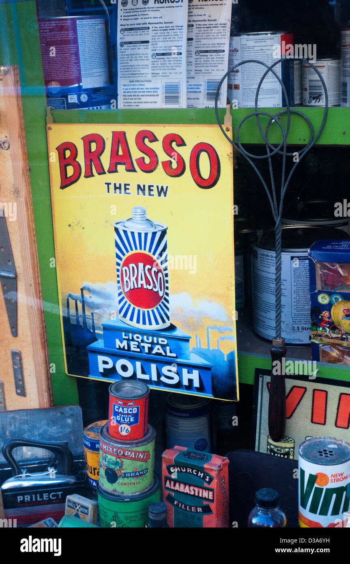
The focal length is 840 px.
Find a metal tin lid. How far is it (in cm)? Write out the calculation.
Position in the image: (300, 237)
Edges: (258, 243), (346, 233)
Span in pixels = sqrt((346 - 258)^2 + (243 - 233)^2) = 89 px
Actual span ≈ 13.4 cm
Distance = focal length * actual span / span in pixels = 840 * 13.4 / 89 = 126.5 cm
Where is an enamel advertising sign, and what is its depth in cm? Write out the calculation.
Position in the image: (147, 254)
Edges: (124, 125), (169, 390)
Span in pixels = sqrt((169 - 124)^2 + (390 - 125)^2) = 269 px
Actual span ≈ 39.9 cm
Distance = focal length * actual span / span in pixels = 840 * 39.9 / 269 = 124.6 cm
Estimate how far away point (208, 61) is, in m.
1.199
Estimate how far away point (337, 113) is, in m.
1.106
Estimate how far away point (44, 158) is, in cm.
127.5
